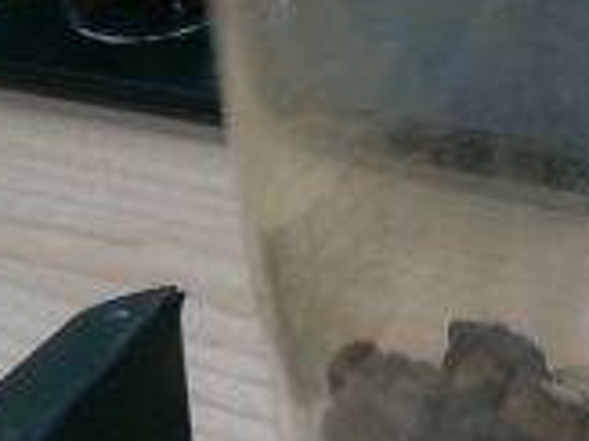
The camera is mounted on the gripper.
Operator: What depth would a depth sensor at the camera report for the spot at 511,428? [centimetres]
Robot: 5.7
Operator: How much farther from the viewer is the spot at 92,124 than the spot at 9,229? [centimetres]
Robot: 4.6
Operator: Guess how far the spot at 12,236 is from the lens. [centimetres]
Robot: 23.7
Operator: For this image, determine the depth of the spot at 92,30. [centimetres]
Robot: 32.4
